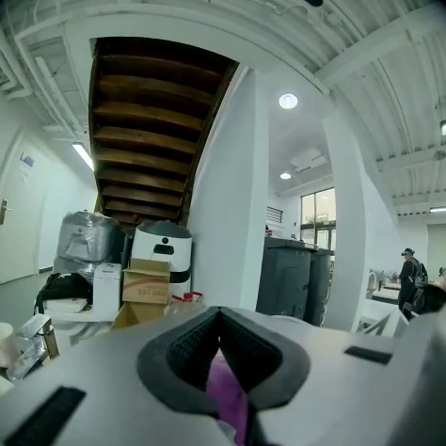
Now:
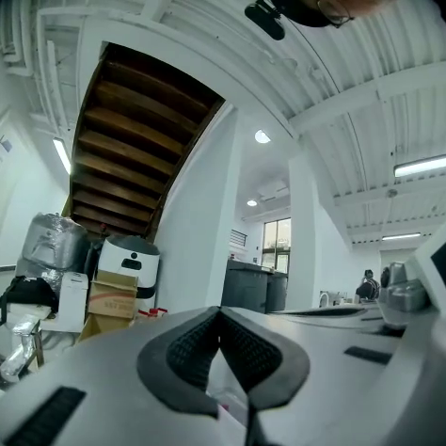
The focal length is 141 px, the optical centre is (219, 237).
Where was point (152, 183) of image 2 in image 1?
[176, 165]
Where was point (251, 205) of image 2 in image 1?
[285, 178]
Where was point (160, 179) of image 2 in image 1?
[184, 160]
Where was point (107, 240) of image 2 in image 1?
[138, 228]
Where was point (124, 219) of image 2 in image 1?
[155, 206]
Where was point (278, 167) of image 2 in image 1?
[310, 133]
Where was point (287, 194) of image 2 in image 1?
[324, 162]
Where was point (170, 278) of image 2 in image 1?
[205, 260]
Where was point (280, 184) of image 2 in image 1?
[315, 152]
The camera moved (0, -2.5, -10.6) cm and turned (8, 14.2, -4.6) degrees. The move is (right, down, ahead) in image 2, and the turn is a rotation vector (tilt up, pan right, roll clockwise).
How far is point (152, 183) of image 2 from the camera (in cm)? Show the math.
In image 1: (176, 165)
Lens distortion: too large to triangulate
Estimated depth ≈ 163.9 cm
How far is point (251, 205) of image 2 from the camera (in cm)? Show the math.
In image 1: (285, 178)
Lens distortion: too large to triangulate
Estimated depth ≈ 718.3 cm
